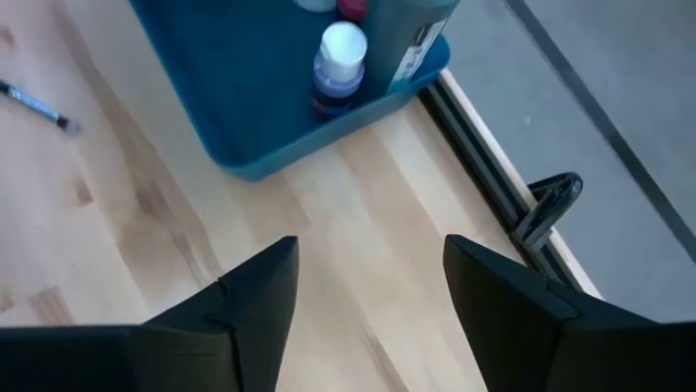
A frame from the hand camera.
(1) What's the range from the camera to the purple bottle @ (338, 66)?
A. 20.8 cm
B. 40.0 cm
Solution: A. 20.8 cm
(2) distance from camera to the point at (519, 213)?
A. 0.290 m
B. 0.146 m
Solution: A. 0.290 m
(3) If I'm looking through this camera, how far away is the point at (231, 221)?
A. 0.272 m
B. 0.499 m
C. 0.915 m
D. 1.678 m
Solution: A. 0.272 m
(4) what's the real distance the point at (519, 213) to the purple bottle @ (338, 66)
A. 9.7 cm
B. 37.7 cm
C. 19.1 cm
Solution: C. 19.1 cm
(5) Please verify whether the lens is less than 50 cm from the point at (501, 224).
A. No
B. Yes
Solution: B. Yes
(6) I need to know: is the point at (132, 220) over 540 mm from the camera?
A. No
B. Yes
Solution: A. No
